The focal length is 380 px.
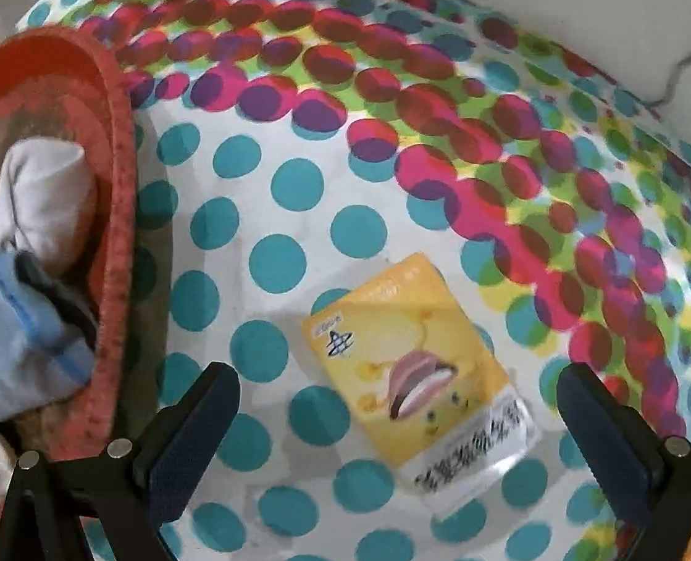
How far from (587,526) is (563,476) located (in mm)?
39

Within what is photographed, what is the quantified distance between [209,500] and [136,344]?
0.238 ft

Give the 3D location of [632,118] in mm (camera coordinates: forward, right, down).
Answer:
(189, 194, -111)

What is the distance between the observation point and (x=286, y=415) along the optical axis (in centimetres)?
14.4

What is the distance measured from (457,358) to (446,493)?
4.8 cm

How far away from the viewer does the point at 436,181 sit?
16.9 centimetres

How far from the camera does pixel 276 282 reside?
15.6 cm

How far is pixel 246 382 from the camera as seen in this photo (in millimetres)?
146

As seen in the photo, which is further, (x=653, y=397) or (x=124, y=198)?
(x=653, y=397)

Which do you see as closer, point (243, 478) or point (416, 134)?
point (243, 478)

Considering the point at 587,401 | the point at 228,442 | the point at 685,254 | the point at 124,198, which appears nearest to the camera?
the point at 587,401

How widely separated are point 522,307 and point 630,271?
7.7 cm

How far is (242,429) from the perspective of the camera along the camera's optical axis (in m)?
0.142

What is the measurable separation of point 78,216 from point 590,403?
0.192 meters

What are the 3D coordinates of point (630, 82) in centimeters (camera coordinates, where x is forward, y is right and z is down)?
(18.8, 20.1, -14.2)

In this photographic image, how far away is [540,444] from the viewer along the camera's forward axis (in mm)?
145

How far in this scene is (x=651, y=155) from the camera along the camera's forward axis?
18.5 centimetres

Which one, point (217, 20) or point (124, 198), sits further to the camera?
point (217, 20)

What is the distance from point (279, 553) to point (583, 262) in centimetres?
19.9

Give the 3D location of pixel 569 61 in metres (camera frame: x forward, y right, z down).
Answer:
(0.194, 0.148, -0.149)

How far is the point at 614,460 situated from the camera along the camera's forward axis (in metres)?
0.062

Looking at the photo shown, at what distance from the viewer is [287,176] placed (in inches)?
6.53

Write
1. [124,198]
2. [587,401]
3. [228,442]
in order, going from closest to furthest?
[587,401] → [124,198] → [228,442]
